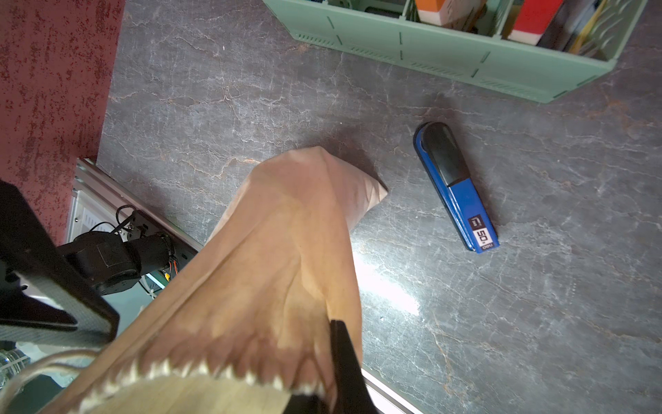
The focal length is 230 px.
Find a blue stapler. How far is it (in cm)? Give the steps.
Position in the image: (435, 144)
Endpoints: (425, 123), (486, 250)
Size in pixels = √((486 − 425)² + (250 − 123)²) = 141 px
Real size ≈ 14.6 cm
Distance from the camera = focal length × real size / size in pixels = 230 × 14.6 / 141 = 23.8 cm
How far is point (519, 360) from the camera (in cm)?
28.7
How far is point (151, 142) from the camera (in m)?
0.45
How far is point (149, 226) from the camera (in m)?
0.46
